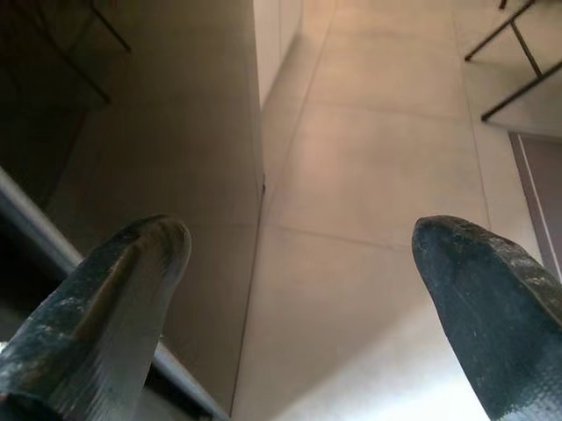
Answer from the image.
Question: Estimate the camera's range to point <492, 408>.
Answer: It's 7.2 cm away.

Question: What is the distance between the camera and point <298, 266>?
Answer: The depth is 85.9 cm.

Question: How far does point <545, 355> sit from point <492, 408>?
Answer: 2.1 cm

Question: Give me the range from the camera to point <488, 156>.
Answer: 106.6 cm.

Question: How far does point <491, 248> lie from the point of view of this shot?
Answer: Close to 7.3 cm.

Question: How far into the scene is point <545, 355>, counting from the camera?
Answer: The camera is 5.9 cm from point <545, 355>.

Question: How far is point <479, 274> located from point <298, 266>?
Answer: Around 79.6 cm, point to point.

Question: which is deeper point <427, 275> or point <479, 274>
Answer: My answer is point <427, 275>.

